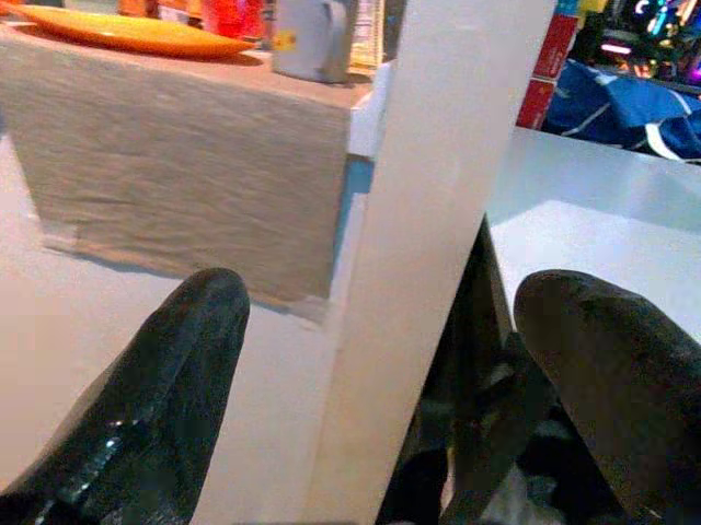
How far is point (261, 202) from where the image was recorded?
38.1cm

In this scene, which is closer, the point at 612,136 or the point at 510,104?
the point at 510,104

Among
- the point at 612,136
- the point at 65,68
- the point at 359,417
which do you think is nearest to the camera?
the point at 65,68

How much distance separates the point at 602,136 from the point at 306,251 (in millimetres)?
774

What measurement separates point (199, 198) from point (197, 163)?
1.29 inches

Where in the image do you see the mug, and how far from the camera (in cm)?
(312, 37), 40.6 cm

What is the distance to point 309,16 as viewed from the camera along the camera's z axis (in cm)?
39.8

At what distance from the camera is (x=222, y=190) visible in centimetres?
38.2

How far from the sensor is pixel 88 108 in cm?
37.2

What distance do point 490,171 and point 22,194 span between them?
17.68 inches

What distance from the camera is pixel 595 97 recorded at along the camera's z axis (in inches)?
34.28

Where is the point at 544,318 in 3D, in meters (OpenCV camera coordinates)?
(0.041, 0.013, 0.093)

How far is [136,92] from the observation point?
355mm

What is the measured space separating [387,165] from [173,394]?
29.7cm

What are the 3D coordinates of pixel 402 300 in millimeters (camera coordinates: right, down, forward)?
(46, 38, 396)

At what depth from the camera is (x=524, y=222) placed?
392mm

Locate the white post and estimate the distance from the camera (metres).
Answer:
(439, 241), 0.363 metres

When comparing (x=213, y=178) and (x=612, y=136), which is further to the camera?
(x=612, y=136)

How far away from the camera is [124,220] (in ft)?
1.404
